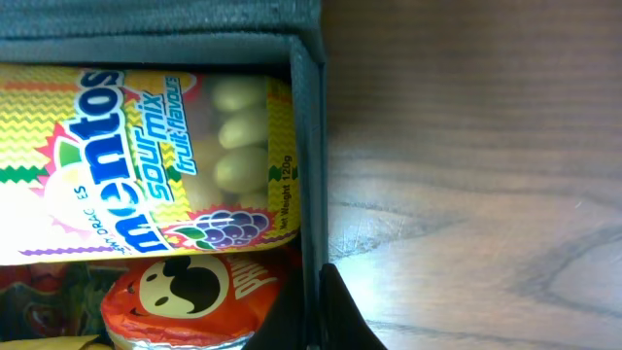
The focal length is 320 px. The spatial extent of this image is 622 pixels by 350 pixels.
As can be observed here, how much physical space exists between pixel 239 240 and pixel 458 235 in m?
0.102

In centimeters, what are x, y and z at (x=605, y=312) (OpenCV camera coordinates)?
(14.3, 6.7, 15.0)

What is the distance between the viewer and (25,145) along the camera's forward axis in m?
0.082

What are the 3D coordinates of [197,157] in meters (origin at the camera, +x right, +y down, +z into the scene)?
(-0.031, -0.005, 0.089)

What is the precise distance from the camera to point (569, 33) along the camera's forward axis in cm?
11.9

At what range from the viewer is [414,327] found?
159 millimetres

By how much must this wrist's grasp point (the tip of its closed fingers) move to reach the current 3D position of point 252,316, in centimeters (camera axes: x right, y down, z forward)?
(-1.7, 1.0, 0.4)

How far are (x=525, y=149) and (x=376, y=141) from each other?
6.3 cm

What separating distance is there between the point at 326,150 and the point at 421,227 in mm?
57

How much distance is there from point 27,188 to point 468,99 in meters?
0.151

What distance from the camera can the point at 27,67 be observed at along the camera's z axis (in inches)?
3.48

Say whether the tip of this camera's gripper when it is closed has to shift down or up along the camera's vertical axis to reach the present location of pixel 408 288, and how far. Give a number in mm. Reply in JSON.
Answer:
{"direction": "down", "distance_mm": 21}

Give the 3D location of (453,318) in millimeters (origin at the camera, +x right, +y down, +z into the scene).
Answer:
(73, 72, 157)

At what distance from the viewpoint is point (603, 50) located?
120 mm

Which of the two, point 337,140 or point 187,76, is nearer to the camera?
point 187,76

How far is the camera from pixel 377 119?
0.434 feet

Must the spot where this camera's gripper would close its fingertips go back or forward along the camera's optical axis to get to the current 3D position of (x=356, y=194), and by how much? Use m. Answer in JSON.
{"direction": "forward", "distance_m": 0.047}

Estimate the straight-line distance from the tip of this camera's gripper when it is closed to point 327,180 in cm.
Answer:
5.6

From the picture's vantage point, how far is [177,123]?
0.088 meters

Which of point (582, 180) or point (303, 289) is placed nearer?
point (303, 289)

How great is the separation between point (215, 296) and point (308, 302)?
44 mm

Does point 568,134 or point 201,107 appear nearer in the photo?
point 201,107

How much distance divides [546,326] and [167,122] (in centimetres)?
19.3

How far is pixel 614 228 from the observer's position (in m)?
0.139

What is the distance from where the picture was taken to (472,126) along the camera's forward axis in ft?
0.429
